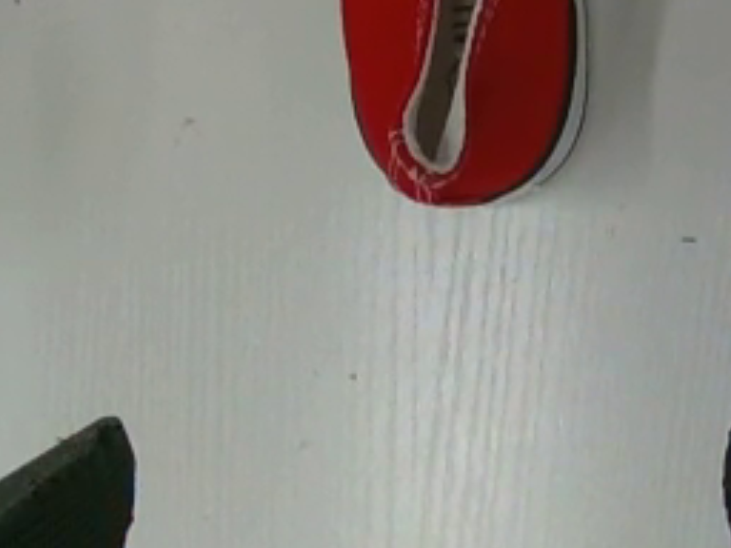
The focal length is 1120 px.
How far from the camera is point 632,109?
302mm

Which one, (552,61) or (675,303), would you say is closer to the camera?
(552,61)

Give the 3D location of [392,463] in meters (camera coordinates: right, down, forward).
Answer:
(0.009, 0.058, 0.340)

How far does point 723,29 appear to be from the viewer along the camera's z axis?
290 millimetres

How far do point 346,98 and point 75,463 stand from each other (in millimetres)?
226

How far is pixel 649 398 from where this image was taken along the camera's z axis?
0.30 metres

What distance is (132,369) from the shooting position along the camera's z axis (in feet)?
1.25

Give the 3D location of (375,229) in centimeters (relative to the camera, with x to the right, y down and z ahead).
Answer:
(0.4, -1.3, 33.8)

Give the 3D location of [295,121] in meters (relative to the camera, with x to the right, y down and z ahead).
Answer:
(-0.021, -0.047, 0.348)

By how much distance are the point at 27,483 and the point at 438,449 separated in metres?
0.22

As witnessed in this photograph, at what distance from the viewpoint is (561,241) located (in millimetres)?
313

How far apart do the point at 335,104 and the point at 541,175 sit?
0.08m

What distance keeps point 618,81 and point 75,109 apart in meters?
0.19

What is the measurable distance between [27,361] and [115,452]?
27.2 cm

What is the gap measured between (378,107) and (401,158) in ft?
0.11

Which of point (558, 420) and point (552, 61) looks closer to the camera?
point (552, 61)

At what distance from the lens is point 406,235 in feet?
1.09

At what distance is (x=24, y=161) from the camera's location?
1.297 ft

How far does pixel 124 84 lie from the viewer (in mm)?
375

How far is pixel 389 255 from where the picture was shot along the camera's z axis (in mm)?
336
